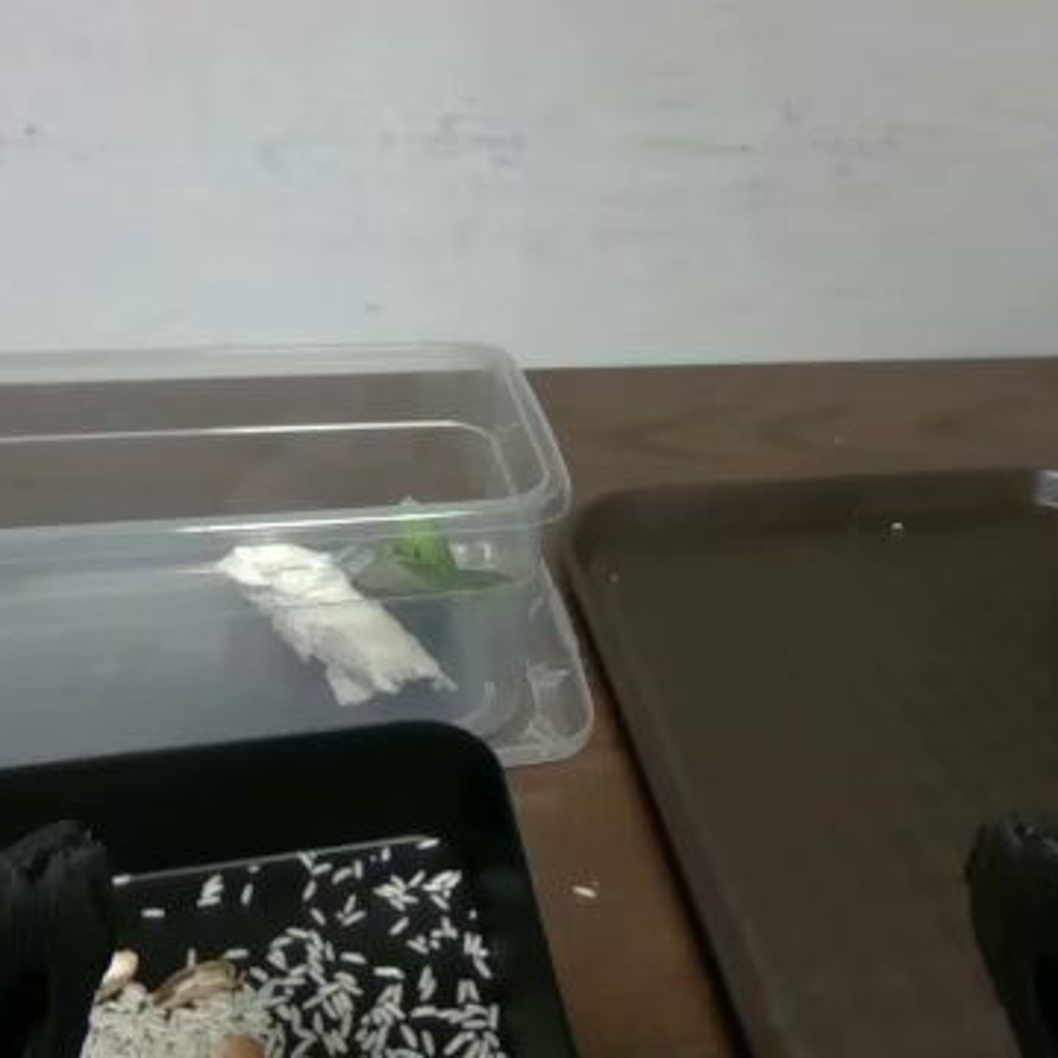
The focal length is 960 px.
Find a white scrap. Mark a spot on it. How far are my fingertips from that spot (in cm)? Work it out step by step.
Where the fingertips would meet: pixel (527, 868), depth ≈ 9.5 cm
White scrap: pixel (336, 627), depth ≈ 29.4 cm
Forward = object depth - fingertip depth = 29.4 - 9.5 = 19.9 cm
Right of the fingertips ≈ -6.1 cm
Down from the fingertips ≈ -0.4 cm
Distance = sqrt(forward^2 + right^2 + down^2) = sqrt(19.9^2 + (-6.1)^2 + (-0.4)^2) = 20.8 cm
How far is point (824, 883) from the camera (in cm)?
28.9
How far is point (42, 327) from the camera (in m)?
0.552
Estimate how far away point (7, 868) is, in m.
0.080
